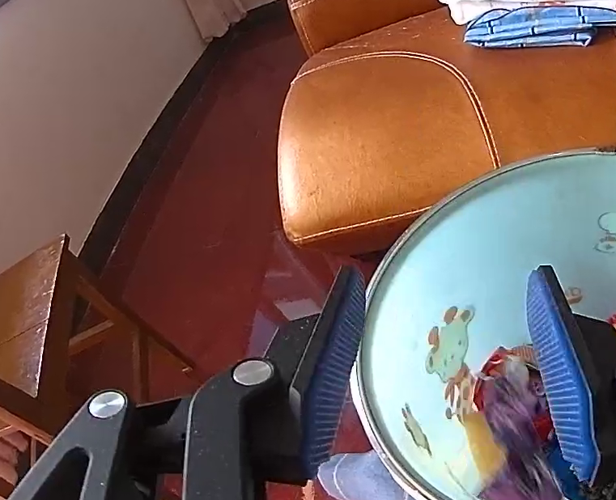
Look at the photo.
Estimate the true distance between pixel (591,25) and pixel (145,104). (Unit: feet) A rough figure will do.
6 feet
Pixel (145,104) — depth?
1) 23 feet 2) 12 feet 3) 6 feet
3)
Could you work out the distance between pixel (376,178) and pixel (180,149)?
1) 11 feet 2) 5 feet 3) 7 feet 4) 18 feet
2)
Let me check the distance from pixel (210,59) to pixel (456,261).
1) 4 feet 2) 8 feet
2)
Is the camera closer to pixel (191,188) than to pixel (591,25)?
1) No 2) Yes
1)
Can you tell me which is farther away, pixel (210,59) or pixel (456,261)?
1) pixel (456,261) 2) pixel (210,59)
2)
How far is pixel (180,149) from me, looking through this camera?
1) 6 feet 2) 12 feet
1)
